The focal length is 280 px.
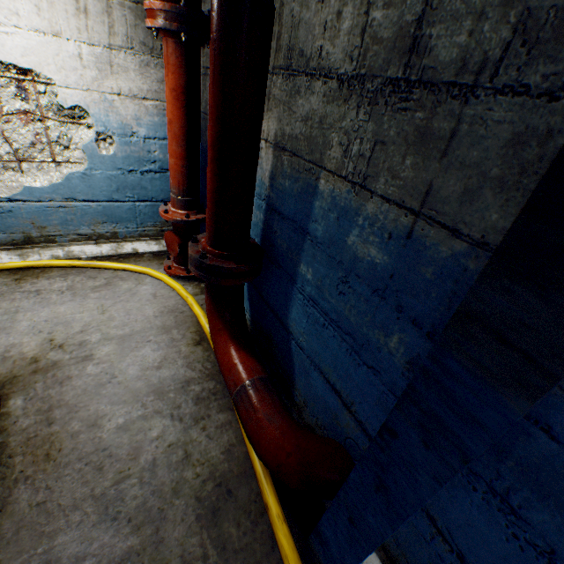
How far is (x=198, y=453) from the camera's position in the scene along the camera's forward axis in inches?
66.4

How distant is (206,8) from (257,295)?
2170 millimetres

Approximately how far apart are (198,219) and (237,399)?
5.80 ft

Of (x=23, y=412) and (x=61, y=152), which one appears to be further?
(x=61, y=152)

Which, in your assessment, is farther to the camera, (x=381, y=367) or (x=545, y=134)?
(x=381, y=367)

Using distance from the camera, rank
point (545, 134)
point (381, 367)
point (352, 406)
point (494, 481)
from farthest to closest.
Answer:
point (352, 406)
point (381, 367)
point (494, 481)
point (545, 134)

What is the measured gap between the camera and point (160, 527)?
1.38 m

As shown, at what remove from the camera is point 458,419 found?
0.59m

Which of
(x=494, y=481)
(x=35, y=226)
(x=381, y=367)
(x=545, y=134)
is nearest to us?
(x=545, y=134)

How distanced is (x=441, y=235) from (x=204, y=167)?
250 centimetres

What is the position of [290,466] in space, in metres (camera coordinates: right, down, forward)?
(0.04, 0.91, 1.39)

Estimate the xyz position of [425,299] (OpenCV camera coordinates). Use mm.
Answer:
(478, 57, 942)

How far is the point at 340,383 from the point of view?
1406mm

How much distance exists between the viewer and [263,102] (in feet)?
4.53

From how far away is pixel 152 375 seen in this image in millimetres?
2062

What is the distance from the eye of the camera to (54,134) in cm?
250

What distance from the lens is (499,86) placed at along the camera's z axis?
69 cm

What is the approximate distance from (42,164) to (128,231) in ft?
3.05

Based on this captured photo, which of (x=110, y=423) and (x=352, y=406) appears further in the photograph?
(x=110, y=423)

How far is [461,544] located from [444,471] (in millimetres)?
624

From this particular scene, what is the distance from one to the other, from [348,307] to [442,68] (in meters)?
0.87

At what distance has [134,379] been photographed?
6.61 ft

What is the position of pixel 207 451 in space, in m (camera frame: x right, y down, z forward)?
(-0.45, 1.02, 1.70)
